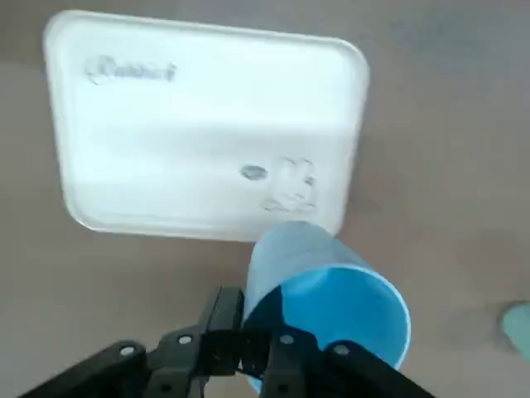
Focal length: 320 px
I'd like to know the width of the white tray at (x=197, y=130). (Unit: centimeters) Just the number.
22
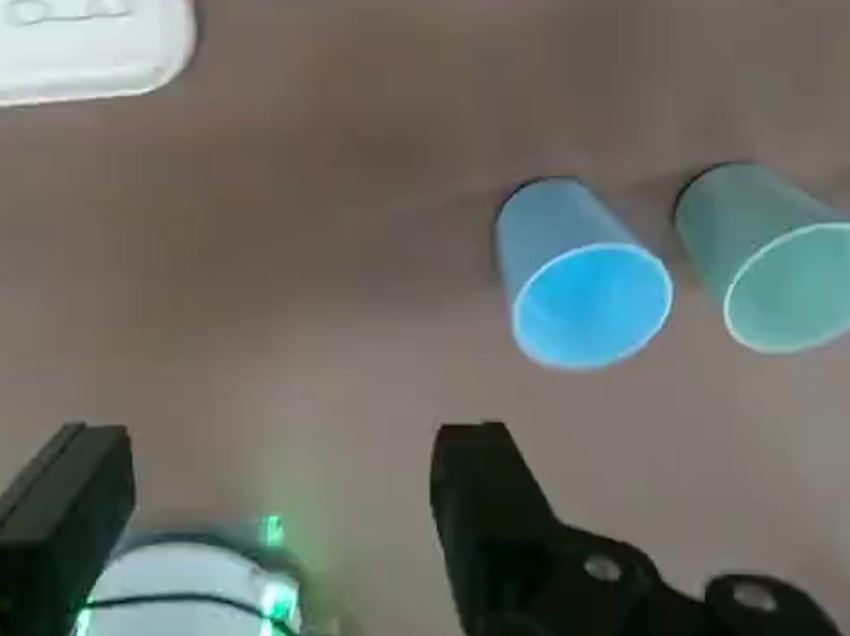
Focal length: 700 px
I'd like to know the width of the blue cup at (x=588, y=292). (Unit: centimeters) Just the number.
10
